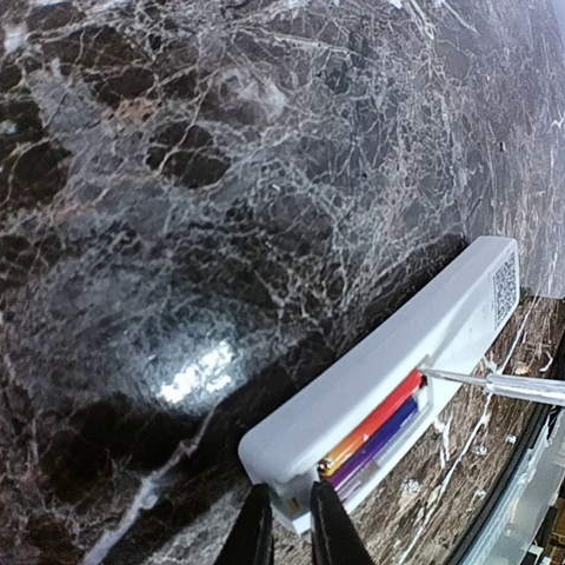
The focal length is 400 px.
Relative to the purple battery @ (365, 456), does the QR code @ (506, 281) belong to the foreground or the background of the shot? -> the background
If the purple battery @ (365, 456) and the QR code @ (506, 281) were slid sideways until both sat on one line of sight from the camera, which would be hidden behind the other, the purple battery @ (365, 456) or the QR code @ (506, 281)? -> the QR code
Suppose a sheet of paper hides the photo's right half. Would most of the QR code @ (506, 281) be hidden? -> yes
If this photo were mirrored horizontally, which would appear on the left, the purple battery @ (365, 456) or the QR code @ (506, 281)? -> the QR code
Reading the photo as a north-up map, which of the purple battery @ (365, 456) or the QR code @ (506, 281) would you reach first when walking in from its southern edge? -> the purple battery
